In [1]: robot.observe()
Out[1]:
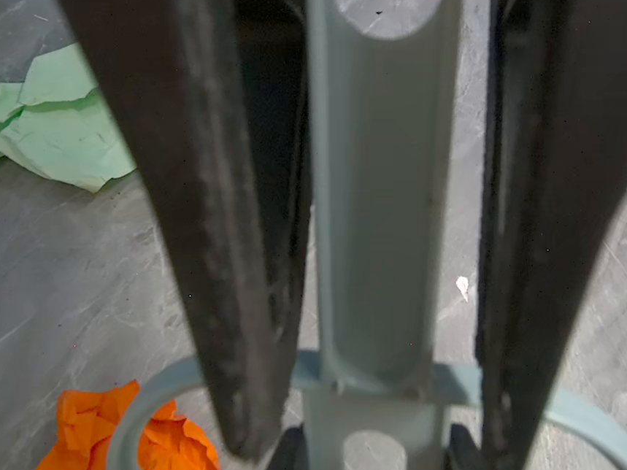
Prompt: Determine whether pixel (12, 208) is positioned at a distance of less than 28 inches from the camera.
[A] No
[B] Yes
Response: [B] Yes

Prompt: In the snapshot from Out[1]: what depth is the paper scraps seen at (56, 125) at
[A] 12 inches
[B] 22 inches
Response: [A] 12 inches

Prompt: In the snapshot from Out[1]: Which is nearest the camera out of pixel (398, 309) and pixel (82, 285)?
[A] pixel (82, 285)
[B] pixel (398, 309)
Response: [B] pixel (398, 309)

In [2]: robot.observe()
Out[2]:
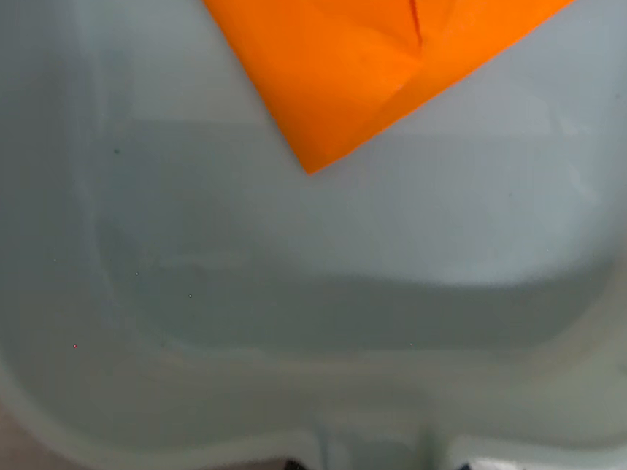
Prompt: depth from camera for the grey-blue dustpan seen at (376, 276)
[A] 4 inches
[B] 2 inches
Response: [A] 4 inches

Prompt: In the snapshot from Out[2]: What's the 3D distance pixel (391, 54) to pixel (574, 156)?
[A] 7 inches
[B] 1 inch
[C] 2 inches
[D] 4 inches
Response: [C] 2 inches

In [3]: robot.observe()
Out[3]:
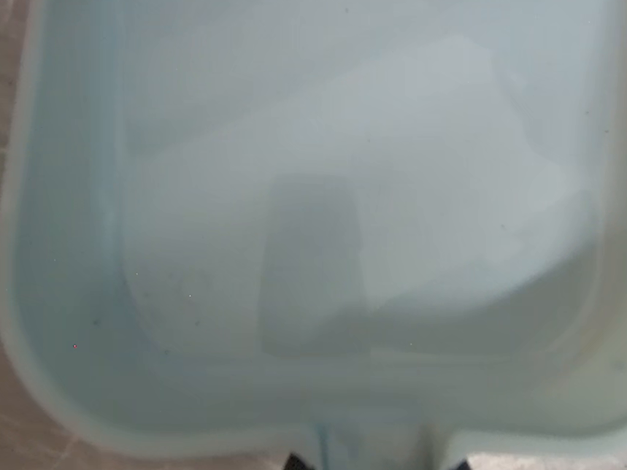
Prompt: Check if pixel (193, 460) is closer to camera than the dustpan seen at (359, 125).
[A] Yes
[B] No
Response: [B] No

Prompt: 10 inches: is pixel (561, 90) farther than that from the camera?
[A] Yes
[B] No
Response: [B] No

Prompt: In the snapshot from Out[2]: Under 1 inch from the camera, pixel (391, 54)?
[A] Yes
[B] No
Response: [B] No

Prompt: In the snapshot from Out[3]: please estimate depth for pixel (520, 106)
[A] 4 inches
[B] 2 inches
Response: [A] 4 inches

